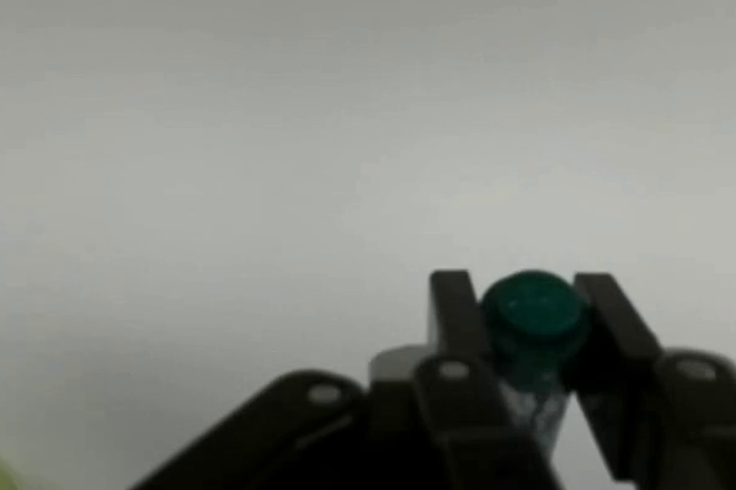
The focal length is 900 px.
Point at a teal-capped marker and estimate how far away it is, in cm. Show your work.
Position in the image: (533, 305)
Endpoints: (526, 270), (562, 416)
Size in the image = sqrt((562 - 526)^2 + (416 - 270)^2) = 150 px
Physical size ≈ 2.7 cm
Distance = focal length * physical size / size in the image = 900 * 2.7 / 150 = 16.2 cm
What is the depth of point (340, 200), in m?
0.267
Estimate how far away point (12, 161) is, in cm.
26.3
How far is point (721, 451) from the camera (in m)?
0.101
